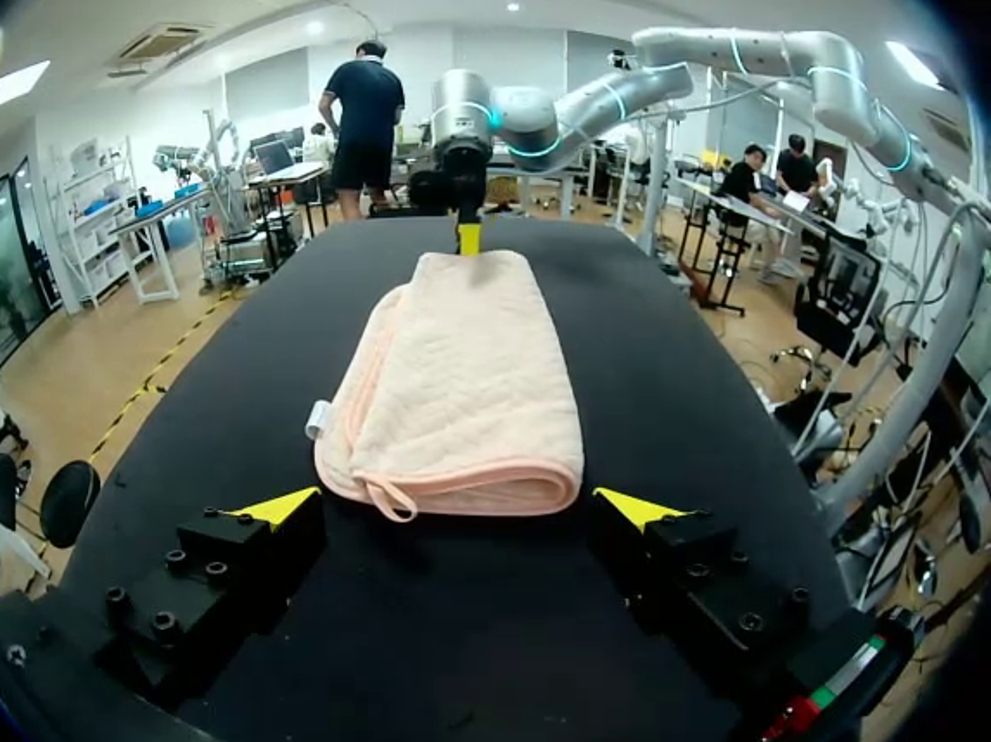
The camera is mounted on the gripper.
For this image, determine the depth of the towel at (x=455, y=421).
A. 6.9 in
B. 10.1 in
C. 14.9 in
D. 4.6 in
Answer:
B.
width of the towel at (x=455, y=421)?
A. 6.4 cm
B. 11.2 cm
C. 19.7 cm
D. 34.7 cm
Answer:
C.
